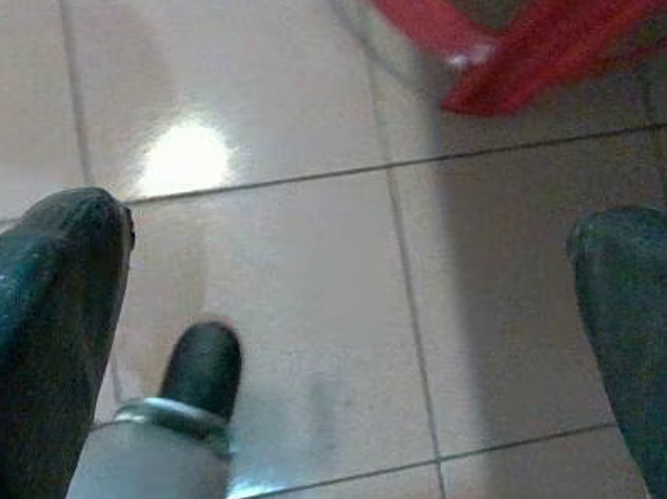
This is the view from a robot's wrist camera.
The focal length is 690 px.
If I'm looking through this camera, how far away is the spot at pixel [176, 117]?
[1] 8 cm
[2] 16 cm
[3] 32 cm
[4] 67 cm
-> 4
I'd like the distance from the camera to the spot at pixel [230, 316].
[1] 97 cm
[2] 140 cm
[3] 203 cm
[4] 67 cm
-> 4
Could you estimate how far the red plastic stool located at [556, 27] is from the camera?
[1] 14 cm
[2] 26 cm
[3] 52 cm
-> 3
